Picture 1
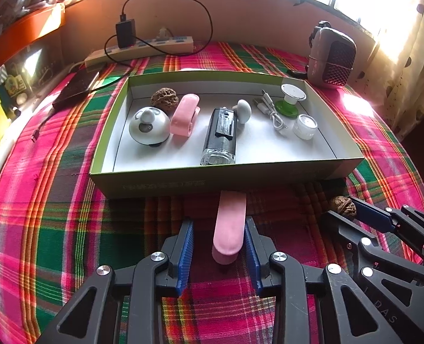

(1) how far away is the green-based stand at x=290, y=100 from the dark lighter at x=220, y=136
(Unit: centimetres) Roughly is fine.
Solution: About 12 centimeters.
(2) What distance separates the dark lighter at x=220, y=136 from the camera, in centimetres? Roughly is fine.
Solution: About 15 centimeters.
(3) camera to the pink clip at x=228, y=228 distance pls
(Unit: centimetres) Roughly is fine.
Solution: About 11 centimeters.
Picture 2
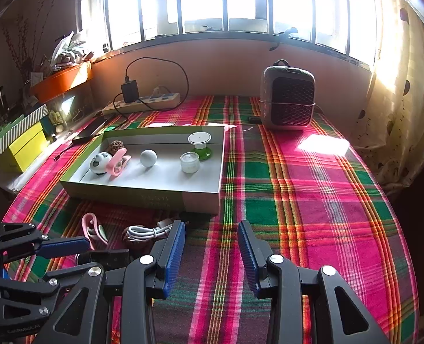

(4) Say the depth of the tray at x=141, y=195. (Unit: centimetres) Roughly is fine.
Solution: About 19 centimeters.
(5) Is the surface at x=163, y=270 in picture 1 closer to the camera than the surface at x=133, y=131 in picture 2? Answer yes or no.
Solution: Yes.
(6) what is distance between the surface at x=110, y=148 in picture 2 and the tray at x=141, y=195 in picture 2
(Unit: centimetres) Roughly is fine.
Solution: About 15 centimeters.
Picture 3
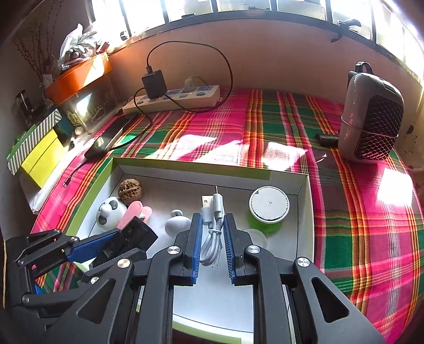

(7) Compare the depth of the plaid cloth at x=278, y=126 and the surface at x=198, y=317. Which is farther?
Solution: The plaid cloth at x=278, y=126.
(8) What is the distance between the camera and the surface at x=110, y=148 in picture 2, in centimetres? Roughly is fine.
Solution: About 27 centimeters.
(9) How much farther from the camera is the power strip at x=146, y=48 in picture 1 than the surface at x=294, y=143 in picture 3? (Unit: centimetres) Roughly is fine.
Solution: 9 centimeters.
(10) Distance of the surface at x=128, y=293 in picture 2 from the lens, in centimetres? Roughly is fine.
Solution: About 5 centimeters.
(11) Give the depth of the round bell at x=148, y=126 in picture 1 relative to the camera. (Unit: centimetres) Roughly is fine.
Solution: About 16 centimeters.
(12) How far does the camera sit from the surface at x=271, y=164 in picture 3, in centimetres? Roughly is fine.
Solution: About 20 centimeters.
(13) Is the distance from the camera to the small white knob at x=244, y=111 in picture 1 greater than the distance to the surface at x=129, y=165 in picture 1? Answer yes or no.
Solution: Yes.
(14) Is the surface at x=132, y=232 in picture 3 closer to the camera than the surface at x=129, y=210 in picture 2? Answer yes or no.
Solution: Yes.
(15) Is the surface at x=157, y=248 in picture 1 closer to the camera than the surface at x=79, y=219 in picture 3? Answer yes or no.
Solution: Yes.
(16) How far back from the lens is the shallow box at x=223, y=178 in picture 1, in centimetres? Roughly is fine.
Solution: About 13 centimeters.
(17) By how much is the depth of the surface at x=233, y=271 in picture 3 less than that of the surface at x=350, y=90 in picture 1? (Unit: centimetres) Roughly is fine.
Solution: 28 centimeters.
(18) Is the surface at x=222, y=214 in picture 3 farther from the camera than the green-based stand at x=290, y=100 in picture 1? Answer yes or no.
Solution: No.
